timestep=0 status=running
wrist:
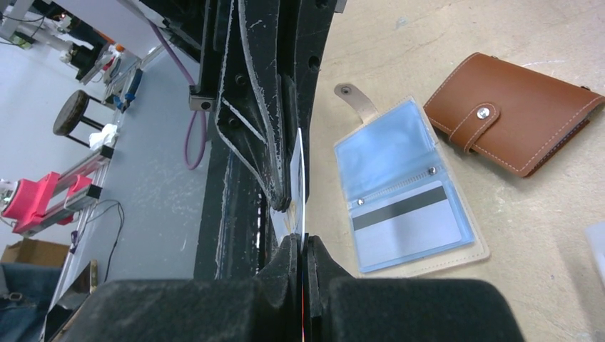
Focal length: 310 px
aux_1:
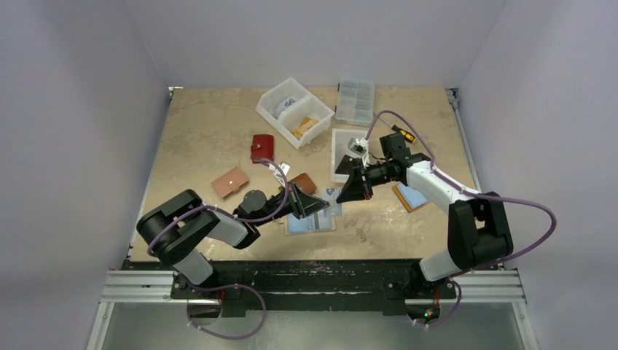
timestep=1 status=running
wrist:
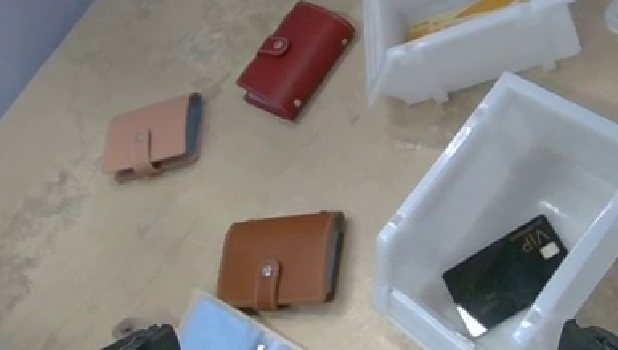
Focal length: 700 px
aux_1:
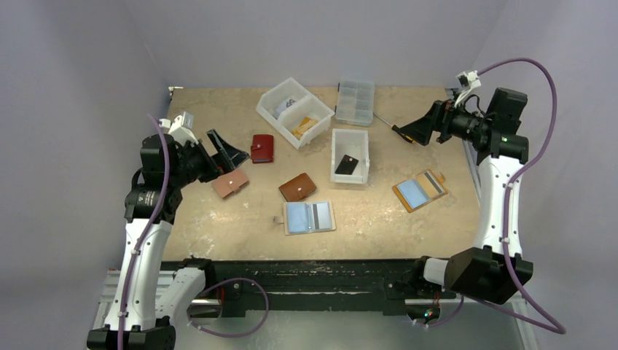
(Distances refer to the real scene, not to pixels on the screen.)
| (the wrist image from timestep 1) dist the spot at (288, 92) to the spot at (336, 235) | 0.155 metres |
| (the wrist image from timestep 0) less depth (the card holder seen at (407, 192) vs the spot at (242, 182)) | the card holder seen at (407, 192) |
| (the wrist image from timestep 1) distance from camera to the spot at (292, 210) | 0.601 metres |
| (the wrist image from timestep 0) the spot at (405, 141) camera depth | 0.278 metres |
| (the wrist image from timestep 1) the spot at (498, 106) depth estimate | 0.452 metres |
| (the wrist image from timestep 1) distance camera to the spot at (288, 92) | 0.637 metres |
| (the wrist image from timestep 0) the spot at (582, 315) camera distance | 0.184 metres |
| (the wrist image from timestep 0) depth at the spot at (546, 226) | 0.210 metres |
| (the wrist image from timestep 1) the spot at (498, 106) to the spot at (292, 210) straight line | 0.217 metres |
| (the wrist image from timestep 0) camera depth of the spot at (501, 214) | 0.228 metres |
